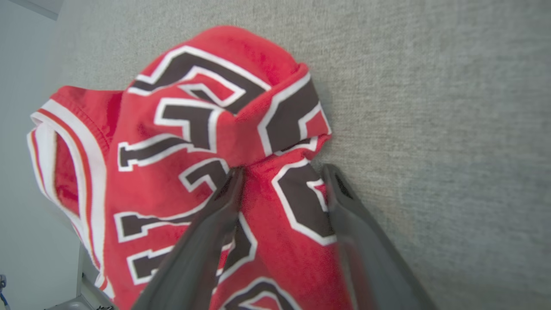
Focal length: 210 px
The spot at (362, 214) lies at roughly 7 cm from the camera.
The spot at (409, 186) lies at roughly 8 cm from the camera.
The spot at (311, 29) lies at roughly 10 cm from the camera.
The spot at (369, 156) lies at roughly 9 cm from the camera.
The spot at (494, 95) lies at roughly 7 cm from the camera.
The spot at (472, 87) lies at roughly 7 cm from the camera.
